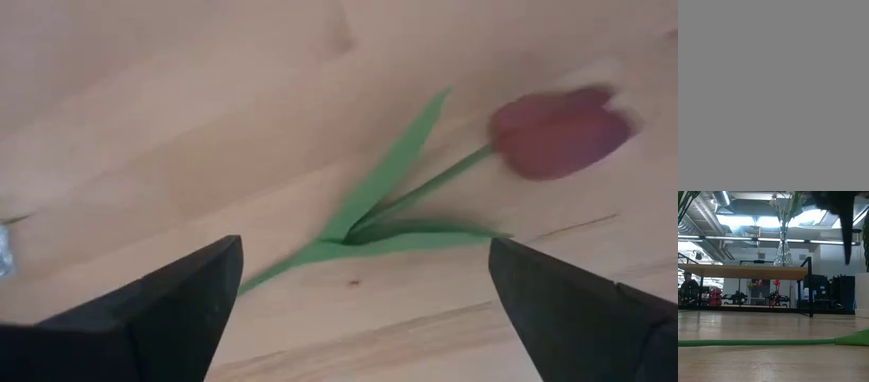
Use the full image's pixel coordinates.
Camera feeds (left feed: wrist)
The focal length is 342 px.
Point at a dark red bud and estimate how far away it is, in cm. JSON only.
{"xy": [556, 131], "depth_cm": 13.5}
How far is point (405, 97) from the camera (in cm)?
15.8
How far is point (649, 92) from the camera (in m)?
0.14
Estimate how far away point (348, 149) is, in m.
0.17
